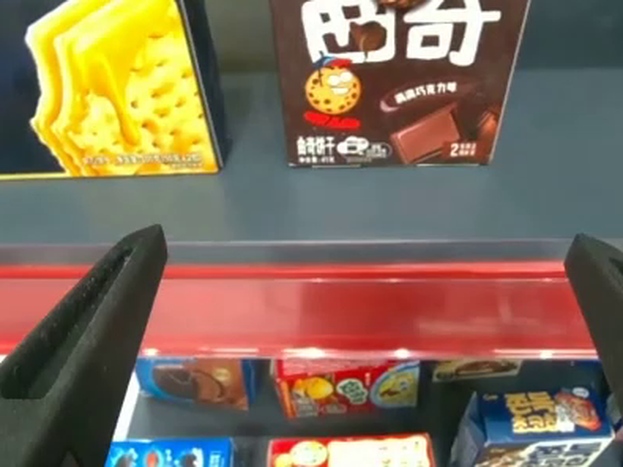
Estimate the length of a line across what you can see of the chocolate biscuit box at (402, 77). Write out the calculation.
Actual size ≈ 8.5 cm
Opposite edges: (279, 77), (511, 77)
Size in the image = 511 - 279 = 232 px
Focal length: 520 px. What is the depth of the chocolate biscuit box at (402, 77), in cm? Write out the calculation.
Distance = focal length × actual size / size in the image = 520 × 8.5 / 232 = 19.1 cm
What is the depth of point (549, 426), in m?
0.378
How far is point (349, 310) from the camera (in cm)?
19.2
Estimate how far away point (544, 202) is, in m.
0.205
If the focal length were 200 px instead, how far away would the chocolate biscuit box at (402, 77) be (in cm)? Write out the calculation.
Distance = focal length × actual size / size in the image = 200 × 8.5 / 232 = 7.3 cm
